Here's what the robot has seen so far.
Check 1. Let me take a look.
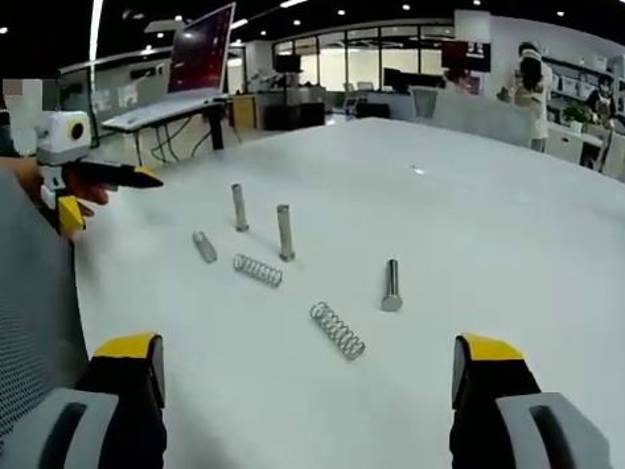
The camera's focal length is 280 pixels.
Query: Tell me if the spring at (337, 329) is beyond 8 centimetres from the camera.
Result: yes
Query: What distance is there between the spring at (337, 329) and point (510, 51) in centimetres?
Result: 532 centimetres
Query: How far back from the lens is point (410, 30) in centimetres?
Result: 418 centimetres
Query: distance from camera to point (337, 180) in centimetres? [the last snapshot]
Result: 48 centimetres
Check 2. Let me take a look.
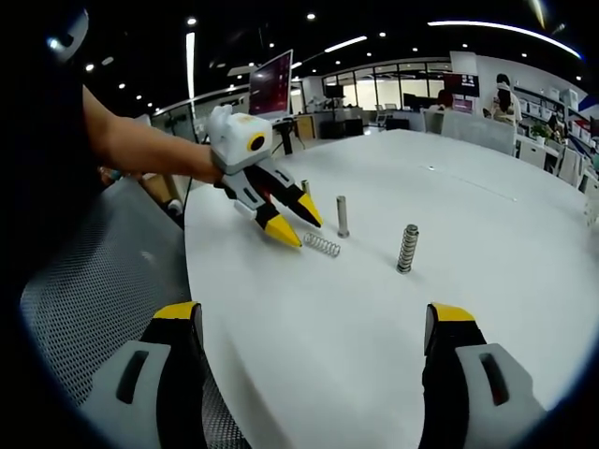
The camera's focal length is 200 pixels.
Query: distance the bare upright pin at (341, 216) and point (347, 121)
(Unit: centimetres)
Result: 545 centimetres
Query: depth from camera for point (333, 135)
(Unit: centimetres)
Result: 503 centimetres
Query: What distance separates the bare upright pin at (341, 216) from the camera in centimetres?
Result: 25 centimetres
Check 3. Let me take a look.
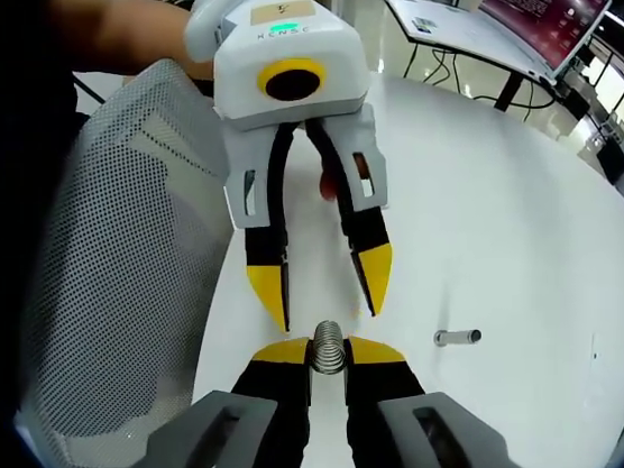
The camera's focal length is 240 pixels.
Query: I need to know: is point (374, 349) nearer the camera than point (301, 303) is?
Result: yes
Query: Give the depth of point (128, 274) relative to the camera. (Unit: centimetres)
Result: 16 centimetres
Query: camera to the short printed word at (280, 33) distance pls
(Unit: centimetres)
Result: 6 centimetres
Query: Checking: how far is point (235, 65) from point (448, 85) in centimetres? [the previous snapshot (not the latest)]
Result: 500 centimetres
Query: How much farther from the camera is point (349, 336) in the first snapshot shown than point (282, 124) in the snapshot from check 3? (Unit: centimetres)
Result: 7 centimetres
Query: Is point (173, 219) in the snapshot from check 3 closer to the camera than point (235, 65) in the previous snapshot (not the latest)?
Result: yes
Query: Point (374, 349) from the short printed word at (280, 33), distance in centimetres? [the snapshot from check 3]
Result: 13 centimetres
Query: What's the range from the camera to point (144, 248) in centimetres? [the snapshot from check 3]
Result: 17 centimetres
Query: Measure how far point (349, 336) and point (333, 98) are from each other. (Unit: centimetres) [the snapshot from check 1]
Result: 619 centimetres
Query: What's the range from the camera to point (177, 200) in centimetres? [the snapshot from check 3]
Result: 20 centimetres
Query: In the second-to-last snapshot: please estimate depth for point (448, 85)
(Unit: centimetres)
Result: 207 centimetres
